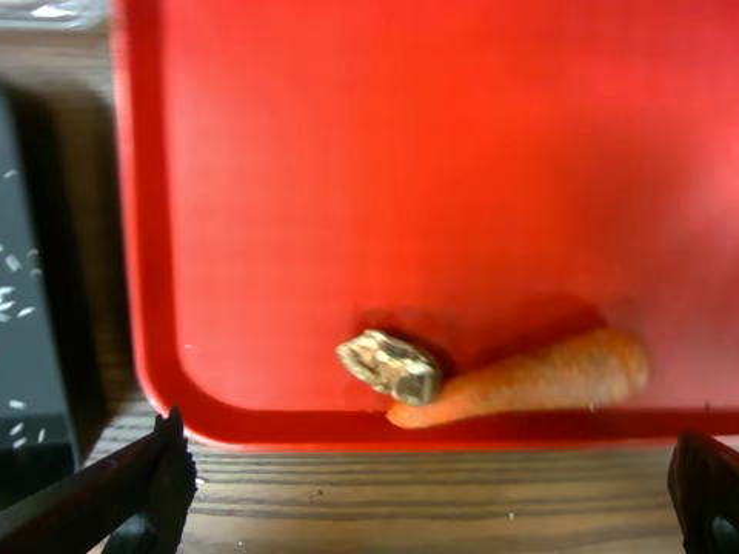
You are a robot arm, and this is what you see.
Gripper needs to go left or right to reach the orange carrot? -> right
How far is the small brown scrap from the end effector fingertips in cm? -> 14.2
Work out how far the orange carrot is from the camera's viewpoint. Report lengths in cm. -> 24.3
